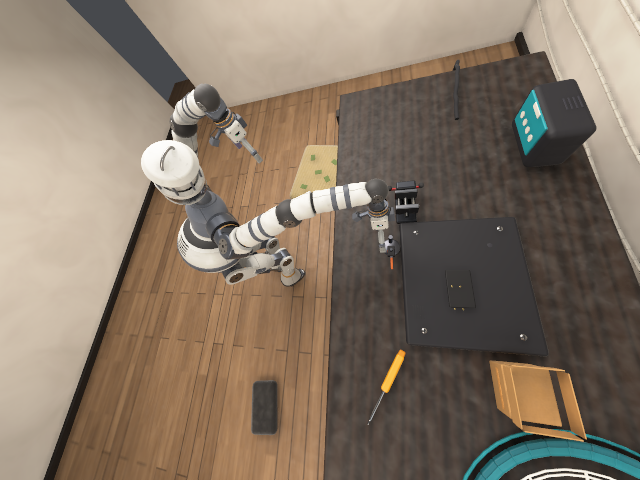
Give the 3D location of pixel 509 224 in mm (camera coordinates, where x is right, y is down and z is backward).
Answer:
(679, -56, -826)

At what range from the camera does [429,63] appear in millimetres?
2175

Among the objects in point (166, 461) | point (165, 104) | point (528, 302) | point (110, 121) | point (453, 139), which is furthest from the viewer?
point (165, 104)

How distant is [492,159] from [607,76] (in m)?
1.015

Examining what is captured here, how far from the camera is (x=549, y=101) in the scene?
2.555 ft

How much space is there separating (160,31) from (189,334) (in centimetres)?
270.8

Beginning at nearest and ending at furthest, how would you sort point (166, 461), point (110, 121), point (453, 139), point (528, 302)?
point (528, 302) → point (453, 139) → point (166, 461) → point (110, 121)

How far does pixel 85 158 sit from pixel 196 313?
172.8 cm

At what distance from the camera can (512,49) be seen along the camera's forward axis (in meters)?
1.974

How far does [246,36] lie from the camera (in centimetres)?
209.4

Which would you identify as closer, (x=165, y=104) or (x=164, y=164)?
(x=164, y=164)

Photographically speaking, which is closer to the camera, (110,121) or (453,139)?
(453,139)

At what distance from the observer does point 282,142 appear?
235.7 cm

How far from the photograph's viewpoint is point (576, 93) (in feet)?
2.502

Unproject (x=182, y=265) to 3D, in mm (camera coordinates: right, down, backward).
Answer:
(-1293, 240, -2169)

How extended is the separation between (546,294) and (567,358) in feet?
0.610

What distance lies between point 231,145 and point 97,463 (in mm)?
2939

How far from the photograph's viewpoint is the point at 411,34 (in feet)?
6.575

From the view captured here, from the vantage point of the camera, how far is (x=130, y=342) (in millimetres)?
2034

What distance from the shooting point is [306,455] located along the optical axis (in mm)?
1395

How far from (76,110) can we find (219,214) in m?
2.328

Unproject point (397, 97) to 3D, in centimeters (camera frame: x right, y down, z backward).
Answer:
(40.2, -73.9, -119.6)

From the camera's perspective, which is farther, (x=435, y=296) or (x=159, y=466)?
(x=159, y=466)
